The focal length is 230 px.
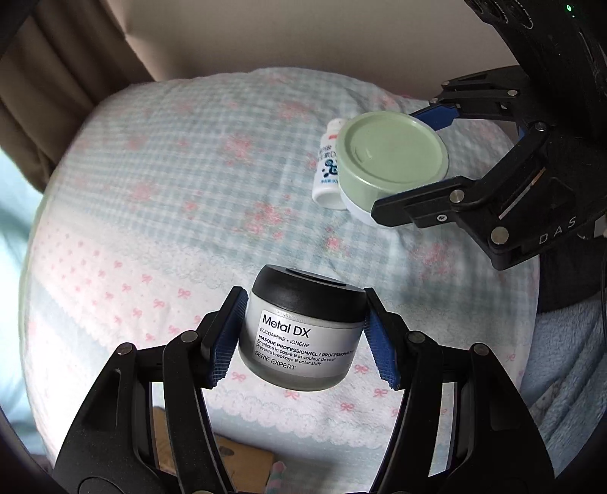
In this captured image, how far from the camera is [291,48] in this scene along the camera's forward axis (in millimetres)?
415

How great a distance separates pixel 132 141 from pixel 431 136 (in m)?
0.449

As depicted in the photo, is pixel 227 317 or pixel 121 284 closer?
pixel 227 317

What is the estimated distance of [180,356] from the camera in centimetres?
6.2

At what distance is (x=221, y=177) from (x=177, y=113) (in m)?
0.187

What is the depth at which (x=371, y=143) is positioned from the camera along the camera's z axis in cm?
13.3

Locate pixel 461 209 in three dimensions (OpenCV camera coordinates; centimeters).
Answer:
(6.9, -1.0, 8.7)

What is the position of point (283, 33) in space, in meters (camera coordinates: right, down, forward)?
(-0.047, -0.440, 0.378)

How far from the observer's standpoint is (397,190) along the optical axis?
0.383 feet

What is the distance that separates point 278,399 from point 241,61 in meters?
0.686

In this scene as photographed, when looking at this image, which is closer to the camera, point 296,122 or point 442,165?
point 442,165

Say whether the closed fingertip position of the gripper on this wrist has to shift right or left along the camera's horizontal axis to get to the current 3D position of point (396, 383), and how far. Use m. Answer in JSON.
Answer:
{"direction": "right", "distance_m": 0.034}

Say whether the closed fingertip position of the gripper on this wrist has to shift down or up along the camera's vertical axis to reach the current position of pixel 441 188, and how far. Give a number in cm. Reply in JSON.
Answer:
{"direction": "up", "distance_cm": 5.5}

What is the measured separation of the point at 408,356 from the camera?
7.5cm

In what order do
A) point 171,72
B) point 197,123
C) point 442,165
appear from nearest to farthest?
point 442,165
point 197,123
point 171,72

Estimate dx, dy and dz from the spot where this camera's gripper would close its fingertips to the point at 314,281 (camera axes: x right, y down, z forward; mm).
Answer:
(4, -15, -37)

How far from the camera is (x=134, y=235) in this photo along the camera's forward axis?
26.4 cm

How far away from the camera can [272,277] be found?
0.098 meters

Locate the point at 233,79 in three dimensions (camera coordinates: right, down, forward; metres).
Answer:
(-0.135, -0.288, 0.360)

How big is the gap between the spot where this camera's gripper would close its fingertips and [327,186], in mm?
131

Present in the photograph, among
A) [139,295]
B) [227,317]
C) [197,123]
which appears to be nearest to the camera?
[227,317]

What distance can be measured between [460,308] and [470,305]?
0.016 meters

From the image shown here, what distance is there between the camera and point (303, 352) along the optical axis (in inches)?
3.38

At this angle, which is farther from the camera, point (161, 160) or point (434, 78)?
point (434, 78)

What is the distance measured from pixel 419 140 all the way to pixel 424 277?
6.25 inches

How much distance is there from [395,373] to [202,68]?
29.24 inches

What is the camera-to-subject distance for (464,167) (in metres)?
0.273
